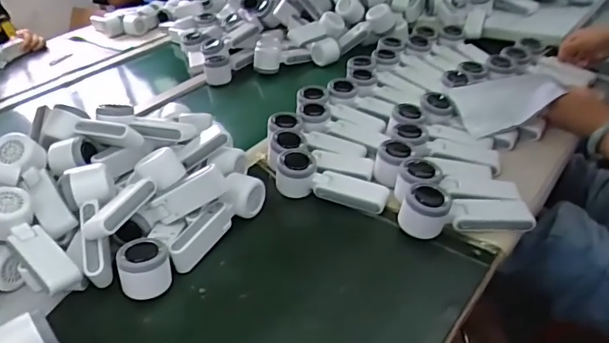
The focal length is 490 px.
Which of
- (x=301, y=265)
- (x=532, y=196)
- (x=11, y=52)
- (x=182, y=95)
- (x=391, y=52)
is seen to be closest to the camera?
(x=301, y=265)

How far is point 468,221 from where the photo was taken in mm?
620

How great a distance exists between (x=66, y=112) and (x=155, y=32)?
0.802m

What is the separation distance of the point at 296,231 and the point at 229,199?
0.100 m

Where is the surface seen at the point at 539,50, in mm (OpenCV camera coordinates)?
(459, -237, 963)

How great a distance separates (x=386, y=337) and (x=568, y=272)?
0.351 metres

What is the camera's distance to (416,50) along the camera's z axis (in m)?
1.059

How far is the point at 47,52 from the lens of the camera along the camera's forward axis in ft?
4.878

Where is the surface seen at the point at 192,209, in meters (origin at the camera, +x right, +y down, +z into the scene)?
(-0.149, 0.051, 0.655)

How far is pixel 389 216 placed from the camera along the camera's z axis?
2.227 feet

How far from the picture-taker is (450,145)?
744 mm

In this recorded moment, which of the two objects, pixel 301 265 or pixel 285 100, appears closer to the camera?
pixel 301 265

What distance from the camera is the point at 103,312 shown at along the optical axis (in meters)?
0.578

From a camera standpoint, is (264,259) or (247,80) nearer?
(264,259)

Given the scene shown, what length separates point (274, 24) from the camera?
1.237m

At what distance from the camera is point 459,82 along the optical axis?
84.9 cm

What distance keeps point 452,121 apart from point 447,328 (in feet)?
1.312

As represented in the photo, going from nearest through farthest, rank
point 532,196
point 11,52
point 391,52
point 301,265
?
1. point 301,265
2. point 532,196
3. point 391,52
4. point 11,52

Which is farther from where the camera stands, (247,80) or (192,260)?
(247,80)

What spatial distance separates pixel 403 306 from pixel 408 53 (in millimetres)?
631

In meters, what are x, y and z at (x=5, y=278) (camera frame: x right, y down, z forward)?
(-0.369, 0.132, 0.607)

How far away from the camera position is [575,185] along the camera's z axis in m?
0.923

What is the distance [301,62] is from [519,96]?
50.3 centimetres
